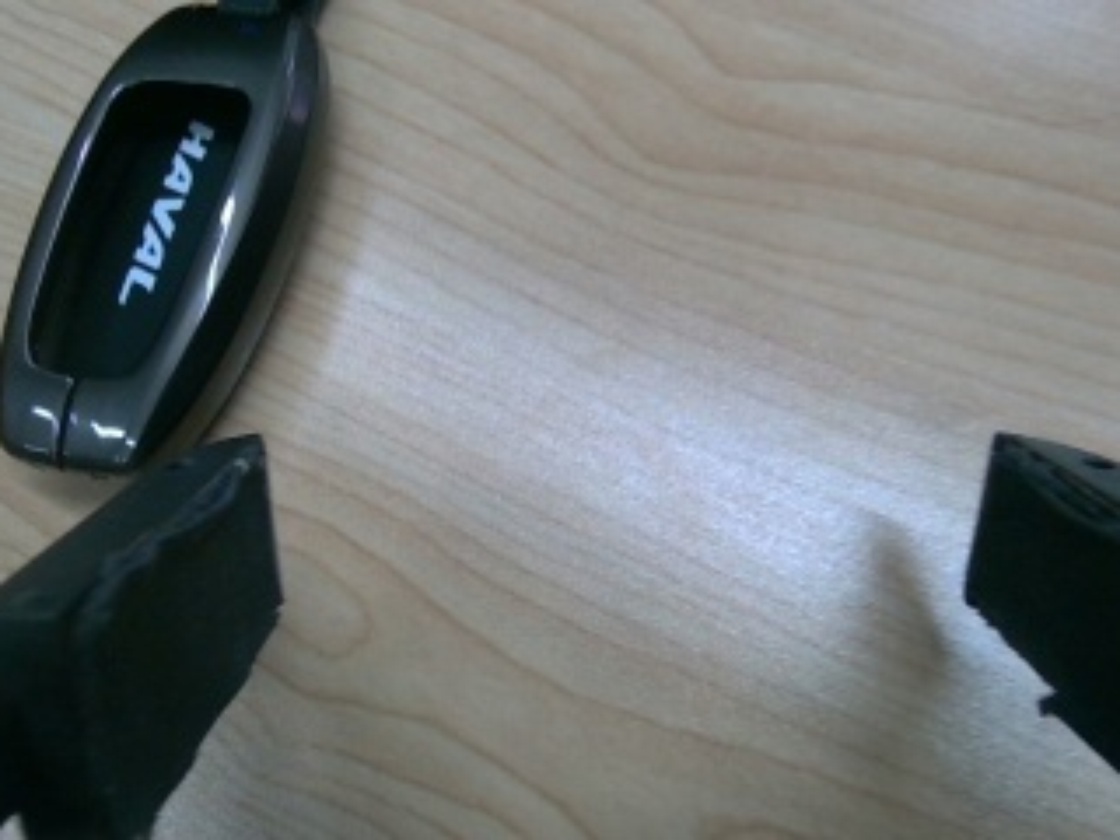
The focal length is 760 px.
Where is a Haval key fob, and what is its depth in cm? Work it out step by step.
Position in the image: (155, 257)
Endpoints: (50, 189), (285, 268)
Apparent size = sqrt((285 - 50)^2 + (268 - 189)^2) = 248 px
True size: about 4.0 cm
Depth = focal length * true size / apparent size = 760 * 4.0 / 248 = 12.3 cm
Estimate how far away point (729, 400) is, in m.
0.121
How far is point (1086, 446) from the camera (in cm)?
11.4
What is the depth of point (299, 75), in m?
0.130
